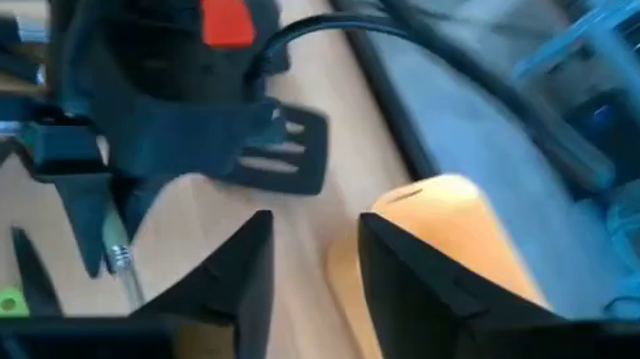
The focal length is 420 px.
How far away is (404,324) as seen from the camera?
0.081 metres

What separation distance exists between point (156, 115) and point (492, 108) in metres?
2.622

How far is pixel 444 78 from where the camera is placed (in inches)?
93.28

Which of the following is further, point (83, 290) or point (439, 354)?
point (83, 290)

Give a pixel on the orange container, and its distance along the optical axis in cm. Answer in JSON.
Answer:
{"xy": [453, 240], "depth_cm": 42.3}

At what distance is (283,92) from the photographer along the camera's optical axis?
416 mm

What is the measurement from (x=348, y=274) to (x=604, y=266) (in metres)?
2.514

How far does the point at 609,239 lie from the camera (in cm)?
252.6

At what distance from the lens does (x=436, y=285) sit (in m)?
0.071

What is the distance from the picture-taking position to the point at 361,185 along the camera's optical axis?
420 millimetres

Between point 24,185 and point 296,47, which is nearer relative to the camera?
point 24,185

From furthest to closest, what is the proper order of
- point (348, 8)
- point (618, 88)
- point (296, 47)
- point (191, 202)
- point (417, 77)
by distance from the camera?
1. point (618, 88)
2. point (417, 77)
3. point (348, 8)
4. point (296, 47)
5. point (191, 202)

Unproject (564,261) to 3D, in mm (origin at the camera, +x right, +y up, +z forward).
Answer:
(1175, -393, 2164)

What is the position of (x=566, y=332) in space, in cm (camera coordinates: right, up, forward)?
(2.4, -1.5, 4.4)

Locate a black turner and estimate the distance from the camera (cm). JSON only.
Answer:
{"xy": [290, 150], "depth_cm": 34.4}

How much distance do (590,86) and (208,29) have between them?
3.083m

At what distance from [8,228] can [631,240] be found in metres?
3.172

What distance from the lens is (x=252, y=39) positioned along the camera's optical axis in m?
0.376

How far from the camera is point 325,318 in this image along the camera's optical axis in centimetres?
33.3
